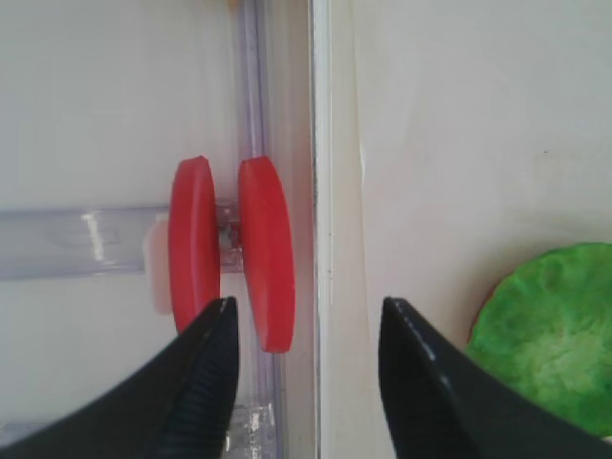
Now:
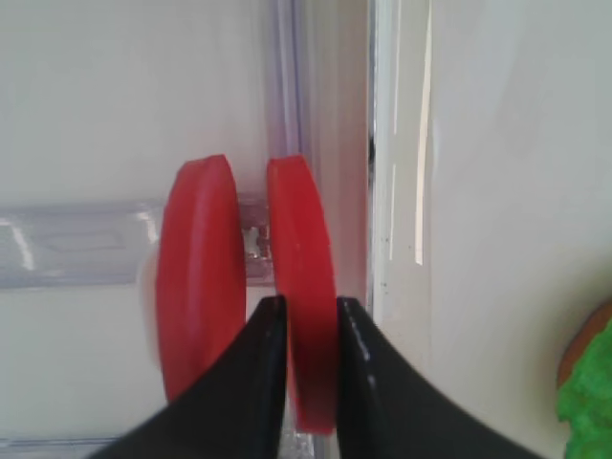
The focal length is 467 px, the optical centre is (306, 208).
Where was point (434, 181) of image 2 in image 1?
[363, 188]
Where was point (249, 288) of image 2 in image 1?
[222, 274]
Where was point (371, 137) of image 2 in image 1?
[314, 157]
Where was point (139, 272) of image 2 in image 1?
[132, 263]
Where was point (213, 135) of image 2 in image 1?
[197, 153]
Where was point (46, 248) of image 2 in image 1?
[56, 244]
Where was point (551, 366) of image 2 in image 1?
[461, 338]
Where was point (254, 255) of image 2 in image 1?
[227, 247]
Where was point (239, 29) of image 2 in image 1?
[218, 76]
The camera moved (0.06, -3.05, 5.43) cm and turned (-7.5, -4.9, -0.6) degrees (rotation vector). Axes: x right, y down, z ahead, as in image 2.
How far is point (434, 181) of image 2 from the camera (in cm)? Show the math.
In image 1: (363, 188)
Lens distortion: small
Without the rotation = (363, 188) rotated by (7.5, 4.9, 0.6) degrees = (406, 126)
Shift in y = 126 - 181 = -55 px
Pixels from centre = 126 - 208 = -82 px
Depth = (focal length * move down - pixels from centre * move ahead) / shift = (467 * (-3.05) - (-82) * 5.43) / (-55) = (-1424.35 - (-445.26)) / (-55) = -979.09 / (-55) = 17.8 cm
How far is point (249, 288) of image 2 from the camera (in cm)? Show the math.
In image 1: (222, 274)
Lens distortion: small
Without the rotation = (222, 274) rotated by (7.5, 4.9, 0.6) degrees = (263, 211)
Shift in y = 211 - 288 = -77 px
Pixels from centre = 211 - 208 = 3 px
Depth = (focal length * move down - pixels from centre * move ahead) / shift = (467 * (-3.05) - 3 * 5.43) / (-77) = (-1424.35 - 16.29) / (-77) = -1440.64 / (-77) = 18.7 cm
